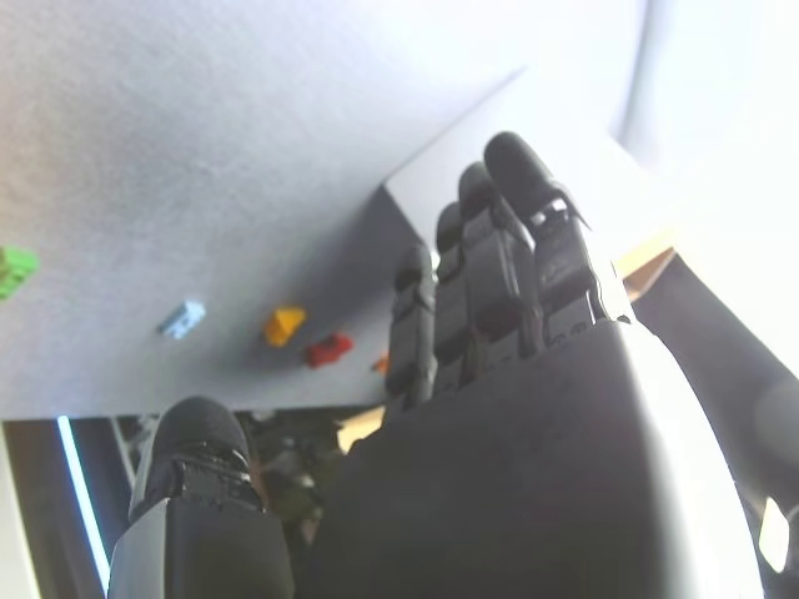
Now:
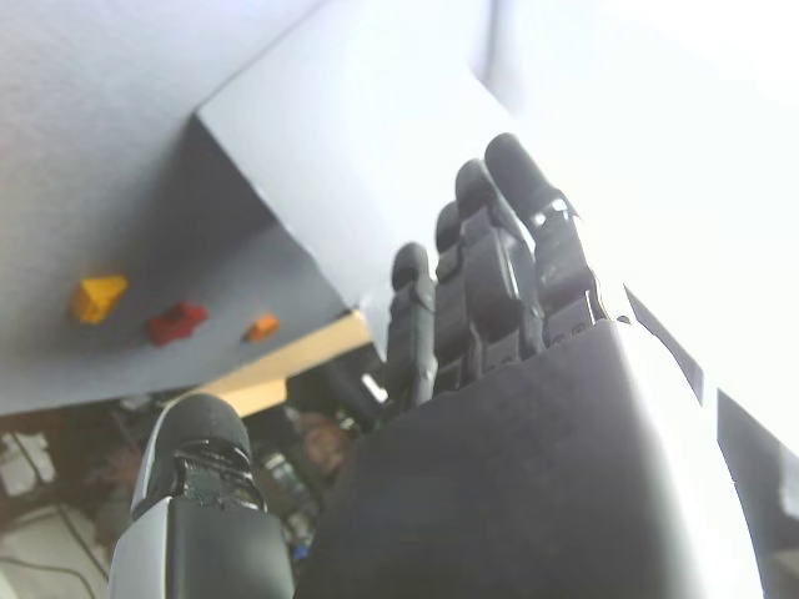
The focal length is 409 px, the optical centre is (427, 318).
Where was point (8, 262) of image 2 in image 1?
[234, 294]
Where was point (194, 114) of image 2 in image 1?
[381, 185]
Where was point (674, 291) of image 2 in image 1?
out of view
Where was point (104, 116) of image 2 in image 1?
[322, 189]
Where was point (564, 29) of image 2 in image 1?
[709, 94]
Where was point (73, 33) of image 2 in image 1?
[317, 131]
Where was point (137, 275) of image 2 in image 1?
[313, 308]
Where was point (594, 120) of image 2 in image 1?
[738, 176]
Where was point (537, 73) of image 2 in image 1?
[676, 133]
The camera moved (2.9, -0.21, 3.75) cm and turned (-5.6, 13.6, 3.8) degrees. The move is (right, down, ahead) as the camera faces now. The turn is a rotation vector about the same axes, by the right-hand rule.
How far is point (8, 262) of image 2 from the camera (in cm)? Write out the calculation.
Match in image 1: (234, 294)
Lens distortion: too large to triangulate
Depth ≈ 25.3 cm
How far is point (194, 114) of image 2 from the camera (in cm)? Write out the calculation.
Match in image 1: (381, 185)
Lens distortion: small
Corrected for the turn = (381, 185) rotated by (5.6, -13.6, -3.8) degrees = (263, 136)
Disparity in x = 263 - 194 = 69 px
Pixels from centre = 263 - 427 = -164 px
Depth = (focal length · move right - pixels from centre · move ahead) / disparity = (409 · 2.9 - (-164) · 3.75) / 69 = (1186.1 - (-615)) / 69 = 1801.1 / 69 = 26.1 cm
